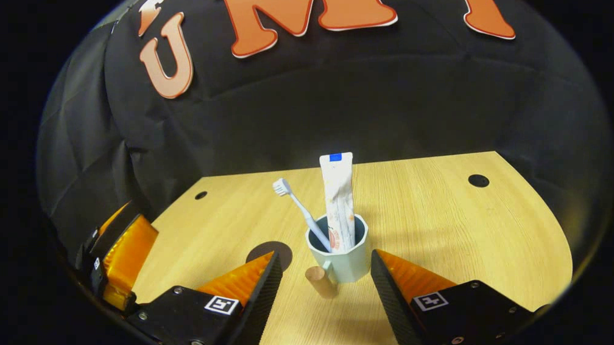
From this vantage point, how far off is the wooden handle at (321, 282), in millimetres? 165 mm.
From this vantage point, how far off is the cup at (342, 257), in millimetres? 189 mm.
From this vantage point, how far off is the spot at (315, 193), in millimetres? 452 mm.
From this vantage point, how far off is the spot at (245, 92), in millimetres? 425 mm.
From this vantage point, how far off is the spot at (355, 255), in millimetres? 193 mm.
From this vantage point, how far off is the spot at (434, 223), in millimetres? 269 mm.
